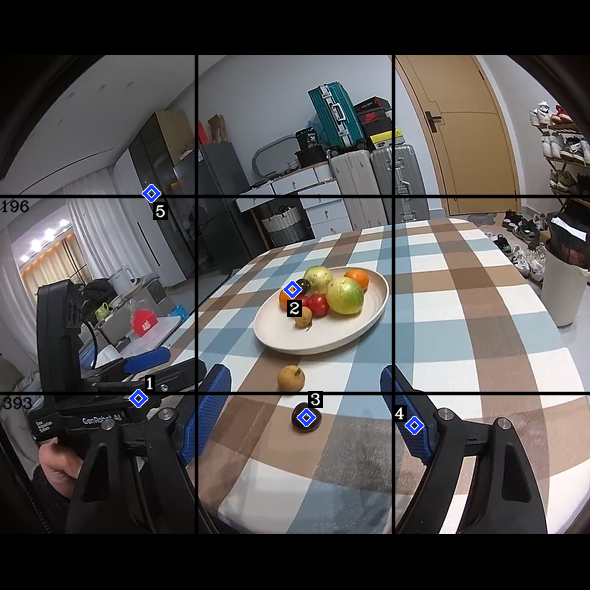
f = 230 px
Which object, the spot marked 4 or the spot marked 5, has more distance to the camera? That would be the spot marked 5.
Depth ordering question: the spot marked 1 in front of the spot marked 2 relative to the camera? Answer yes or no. Yes.
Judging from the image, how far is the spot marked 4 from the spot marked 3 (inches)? I get 4.8 inches.
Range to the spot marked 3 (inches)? It's 7.0 inches away.
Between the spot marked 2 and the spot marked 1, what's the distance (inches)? ~11.3 inches
